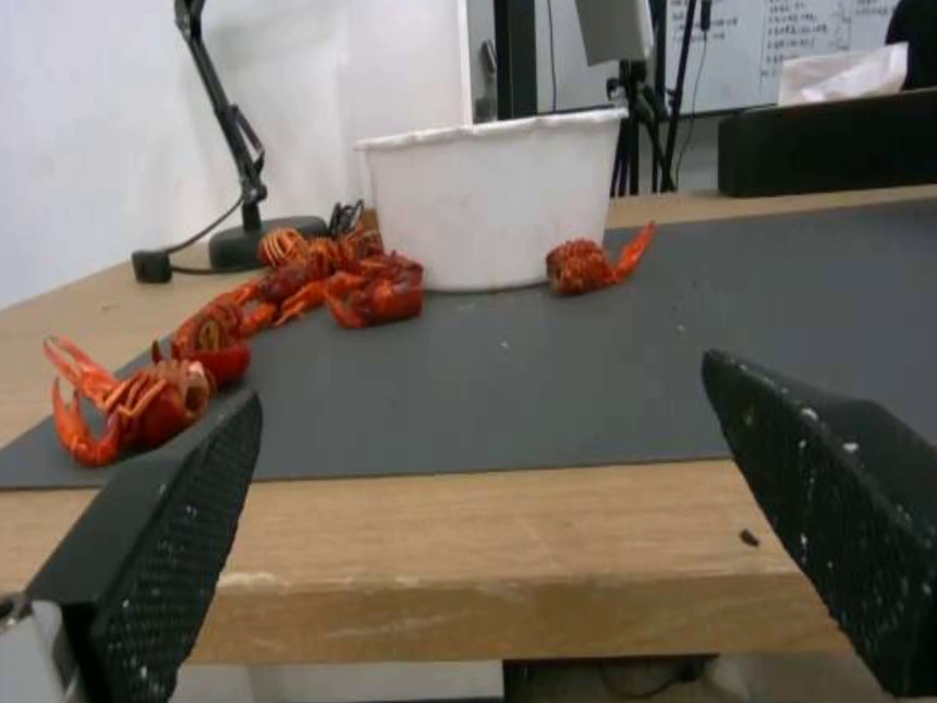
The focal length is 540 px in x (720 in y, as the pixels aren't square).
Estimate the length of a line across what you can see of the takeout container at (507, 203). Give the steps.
Real size ≈ 17.9 cm
Edge pixels: (379, 219), (610, 191)
Apparent size = √((610 - 379)² + (219 - 191)²) = 233 px
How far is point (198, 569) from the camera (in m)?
0.091
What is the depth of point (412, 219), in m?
0.398
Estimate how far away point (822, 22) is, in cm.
231.3
